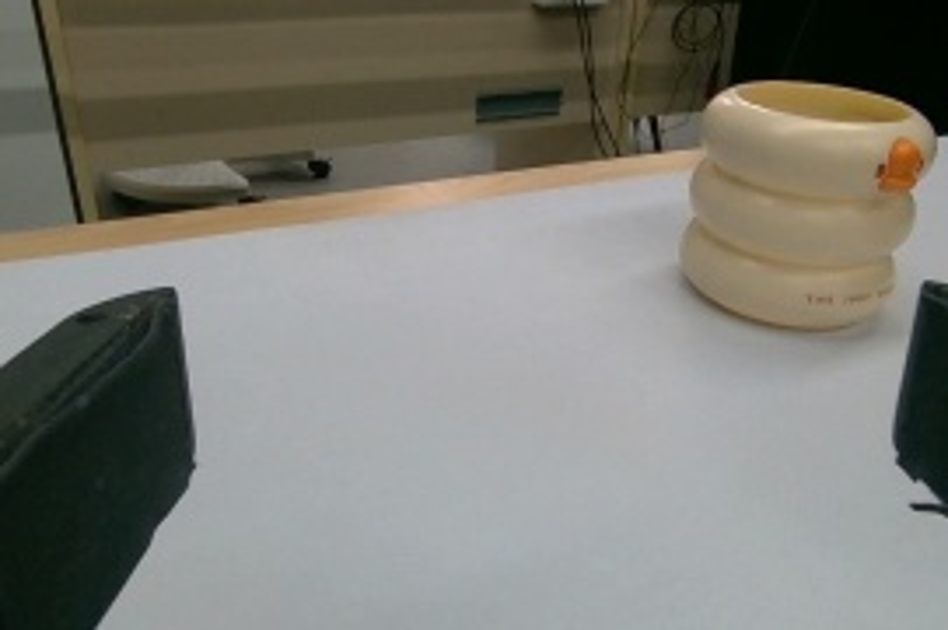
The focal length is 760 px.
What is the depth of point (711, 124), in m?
0.351
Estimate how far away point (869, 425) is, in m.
0.295
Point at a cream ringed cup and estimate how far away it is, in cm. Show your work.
Pixel: (809, 201)
Opposite edges: (690, 180), (912, 229)
Size in pixels = sqrt((912 - 690)^2 + (229 - 180)^2) = 227 px
Actual size: about 10.0 cm
Depth = focal length * actual size / size in pixels = 760 * 10.0 / 227 = 33.5 cm
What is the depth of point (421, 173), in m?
2.269
